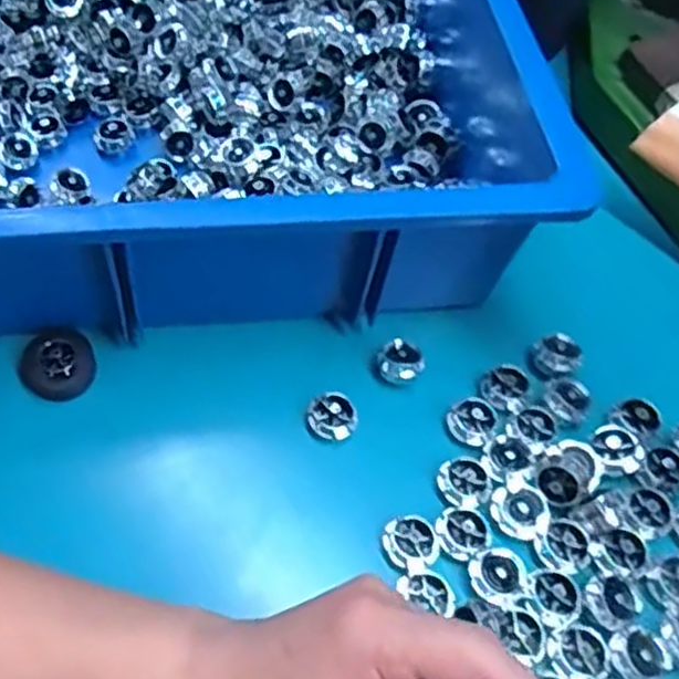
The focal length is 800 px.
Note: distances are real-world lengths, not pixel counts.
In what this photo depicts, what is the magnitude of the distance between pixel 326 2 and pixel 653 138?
0.773ft

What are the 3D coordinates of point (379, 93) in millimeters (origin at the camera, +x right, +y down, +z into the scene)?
(25, -164, 537)

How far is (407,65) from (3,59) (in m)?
0.282

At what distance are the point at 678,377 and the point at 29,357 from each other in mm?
372

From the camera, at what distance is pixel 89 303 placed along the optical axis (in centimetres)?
42.5

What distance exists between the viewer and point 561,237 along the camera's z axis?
48.0 cm

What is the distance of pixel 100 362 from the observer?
1.474ft

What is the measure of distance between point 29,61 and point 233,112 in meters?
0.169

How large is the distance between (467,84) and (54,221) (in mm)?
296

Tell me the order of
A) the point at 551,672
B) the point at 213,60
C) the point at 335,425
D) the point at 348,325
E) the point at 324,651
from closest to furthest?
the point at 324,651 < the point at 551,672 < the point at 335,425 < the point at 348,325 < the point at 213,60

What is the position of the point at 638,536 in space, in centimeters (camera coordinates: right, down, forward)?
(13.8, 9.2, 41.1)

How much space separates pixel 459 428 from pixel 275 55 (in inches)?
11.14

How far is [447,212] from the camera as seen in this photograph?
377 millimetres

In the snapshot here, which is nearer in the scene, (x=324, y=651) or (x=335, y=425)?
(x=324, y=651)

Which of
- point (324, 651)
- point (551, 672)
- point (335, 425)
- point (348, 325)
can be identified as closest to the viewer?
point (324, 651)

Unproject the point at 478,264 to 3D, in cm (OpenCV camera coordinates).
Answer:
(7.1, -4.0, 44.1)

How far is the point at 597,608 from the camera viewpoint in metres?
0.389

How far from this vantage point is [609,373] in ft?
1.661

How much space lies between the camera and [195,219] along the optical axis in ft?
1.163

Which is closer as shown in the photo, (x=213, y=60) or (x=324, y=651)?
(x=324, y=651)

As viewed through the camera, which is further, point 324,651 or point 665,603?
point 665,603

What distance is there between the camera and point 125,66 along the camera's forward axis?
0.524m

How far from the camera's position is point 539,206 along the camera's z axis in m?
0.388
